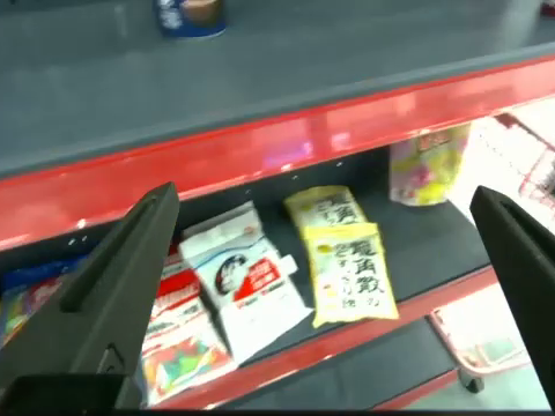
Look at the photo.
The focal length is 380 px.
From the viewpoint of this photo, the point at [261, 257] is 62.8 cm away.
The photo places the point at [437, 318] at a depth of 99.3 cm.
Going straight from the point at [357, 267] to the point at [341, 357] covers 41.8 cm.
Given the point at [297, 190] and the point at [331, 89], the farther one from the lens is the point at [297, 190].
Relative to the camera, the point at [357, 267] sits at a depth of 63.4 cm.
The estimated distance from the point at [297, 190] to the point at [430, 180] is 26.2 cm.
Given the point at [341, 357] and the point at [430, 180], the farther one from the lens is the point at [341, 357].
